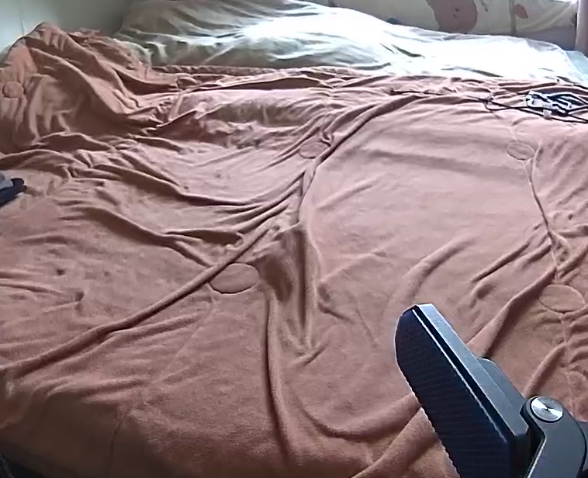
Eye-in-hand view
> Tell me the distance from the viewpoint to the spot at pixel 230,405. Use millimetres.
approximately 320 mm
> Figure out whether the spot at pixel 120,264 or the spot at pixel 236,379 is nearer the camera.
the spot at pixel 236,379
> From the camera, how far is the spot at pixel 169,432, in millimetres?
approximately 315 mm
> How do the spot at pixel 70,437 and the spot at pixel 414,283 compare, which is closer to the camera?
the spot at pixel 70,437
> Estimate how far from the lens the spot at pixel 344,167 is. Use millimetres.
approximately 754 mm
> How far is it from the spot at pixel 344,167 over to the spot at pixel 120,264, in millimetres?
approximately 388 mm
